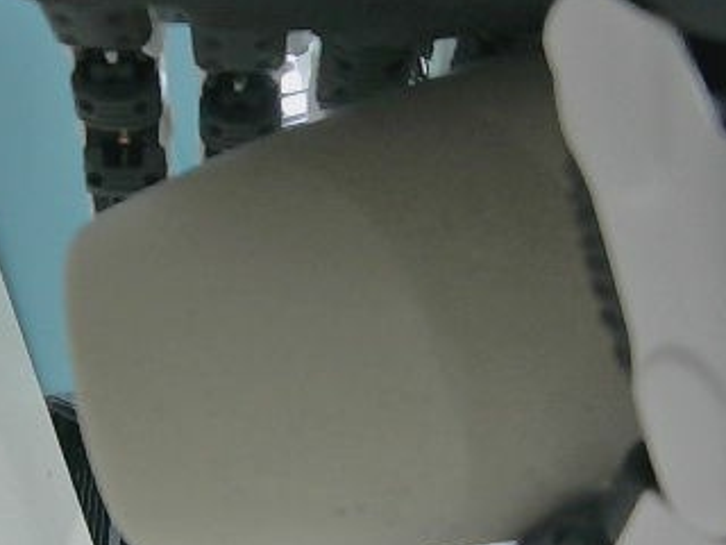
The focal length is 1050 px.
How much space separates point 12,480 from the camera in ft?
1.440

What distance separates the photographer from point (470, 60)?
129mm

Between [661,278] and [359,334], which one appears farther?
[359,334]

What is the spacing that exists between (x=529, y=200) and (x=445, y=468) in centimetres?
2.9

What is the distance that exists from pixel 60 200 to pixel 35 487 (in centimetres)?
13.6

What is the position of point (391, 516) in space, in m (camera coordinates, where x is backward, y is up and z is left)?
(-0.117, -0.027, -0.003)

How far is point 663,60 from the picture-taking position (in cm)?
7.6

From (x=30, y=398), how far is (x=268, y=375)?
411mm

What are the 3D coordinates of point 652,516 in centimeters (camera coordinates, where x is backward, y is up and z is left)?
(-9.6, -2.2, -2.5)

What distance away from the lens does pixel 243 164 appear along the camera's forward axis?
4.86 inches

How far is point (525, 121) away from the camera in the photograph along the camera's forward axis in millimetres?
116

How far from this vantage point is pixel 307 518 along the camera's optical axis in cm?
11.8

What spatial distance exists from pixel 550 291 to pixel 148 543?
0.058 m

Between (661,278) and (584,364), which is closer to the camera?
(661,278)

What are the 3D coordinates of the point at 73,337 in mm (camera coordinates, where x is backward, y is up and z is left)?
(-124, -8, 35)

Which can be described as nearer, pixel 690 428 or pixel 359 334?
pixel 690 428

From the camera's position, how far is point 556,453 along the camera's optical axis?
0.111 m

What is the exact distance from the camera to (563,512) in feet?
0.372

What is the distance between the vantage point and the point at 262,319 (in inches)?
4.55
